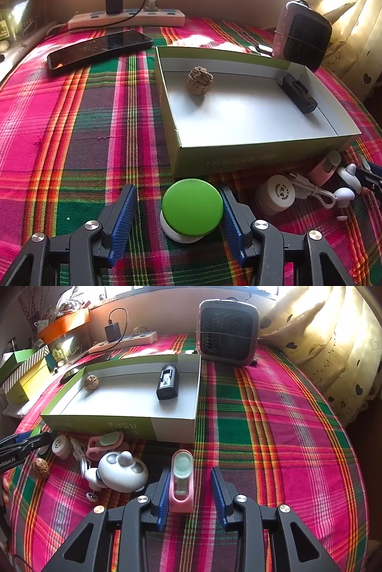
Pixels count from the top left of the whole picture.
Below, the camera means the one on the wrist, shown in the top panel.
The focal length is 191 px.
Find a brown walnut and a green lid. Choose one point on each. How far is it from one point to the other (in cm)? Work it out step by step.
Brown walnut: pixel (199, 81), depth ≈ 18.3 cm
Green lid: pixel (192, 207), depth ≈ 9.5 cm
Difference across the image ≈ 9.5 cm
Depth difference = 18.3 - 9.5 = 8.8 cm
Total distance = √(difference across the image² + depth difference²) = √(9.5² + 8.8²) = 12.9 cm
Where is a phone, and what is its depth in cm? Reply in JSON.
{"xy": [99, 50], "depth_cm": 23.4}
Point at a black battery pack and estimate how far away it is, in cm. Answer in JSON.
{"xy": [297, 93], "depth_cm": 21.3}
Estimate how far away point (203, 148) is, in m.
0.113
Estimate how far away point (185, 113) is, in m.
0.180
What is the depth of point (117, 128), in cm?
16.3
